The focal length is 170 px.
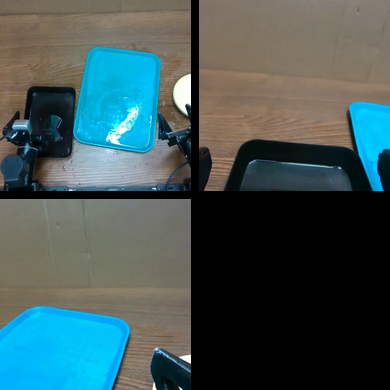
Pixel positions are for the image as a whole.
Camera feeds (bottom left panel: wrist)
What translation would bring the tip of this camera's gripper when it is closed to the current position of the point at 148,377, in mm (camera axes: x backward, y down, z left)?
(-203, 100, -100)

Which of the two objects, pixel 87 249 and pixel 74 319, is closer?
pixel 74 319

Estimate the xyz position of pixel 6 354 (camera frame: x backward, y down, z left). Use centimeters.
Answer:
(-34.7, 13.0, 19.2)

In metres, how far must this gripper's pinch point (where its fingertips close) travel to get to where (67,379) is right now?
0.23

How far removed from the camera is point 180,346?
35.8cm

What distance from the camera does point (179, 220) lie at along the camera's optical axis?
0.52m

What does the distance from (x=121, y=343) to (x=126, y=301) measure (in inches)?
7.74

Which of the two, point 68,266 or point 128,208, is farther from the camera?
point 68,266

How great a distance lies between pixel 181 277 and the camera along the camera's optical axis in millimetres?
583

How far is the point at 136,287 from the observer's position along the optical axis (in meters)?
0.62

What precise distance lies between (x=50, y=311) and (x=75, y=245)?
25.5 cm

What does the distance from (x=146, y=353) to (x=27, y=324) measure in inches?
11.68

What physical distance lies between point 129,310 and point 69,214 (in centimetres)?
36.3

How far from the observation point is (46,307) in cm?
49.6

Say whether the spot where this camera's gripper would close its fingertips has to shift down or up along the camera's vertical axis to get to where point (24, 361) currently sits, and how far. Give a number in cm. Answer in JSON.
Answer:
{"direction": "down", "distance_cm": 10.1}

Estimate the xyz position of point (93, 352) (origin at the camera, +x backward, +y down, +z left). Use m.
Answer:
(-0.346, 0.115, 0.006)

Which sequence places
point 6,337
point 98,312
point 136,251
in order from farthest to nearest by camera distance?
point 136,251
point 98,312
point 6,337

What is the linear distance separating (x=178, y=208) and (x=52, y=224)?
1.249ft

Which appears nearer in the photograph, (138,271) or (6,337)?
(6,337)

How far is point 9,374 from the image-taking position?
0.986 ft

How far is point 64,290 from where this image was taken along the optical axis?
646mm

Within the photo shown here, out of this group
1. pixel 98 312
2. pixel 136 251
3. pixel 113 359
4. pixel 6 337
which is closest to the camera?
pixel 113 359

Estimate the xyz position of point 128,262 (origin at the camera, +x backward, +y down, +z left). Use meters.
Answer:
(-0.593, -0.106, -0.105)

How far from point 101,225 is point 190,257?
0.929ft

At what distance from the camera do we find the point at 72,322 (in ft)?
1.45

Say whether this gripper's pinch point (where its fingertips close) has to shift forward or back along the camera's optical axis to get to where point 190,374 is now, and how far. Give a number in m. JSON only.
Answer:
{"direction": "back", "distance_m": 0.021}

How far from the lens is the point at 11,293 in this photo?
0.67 meters
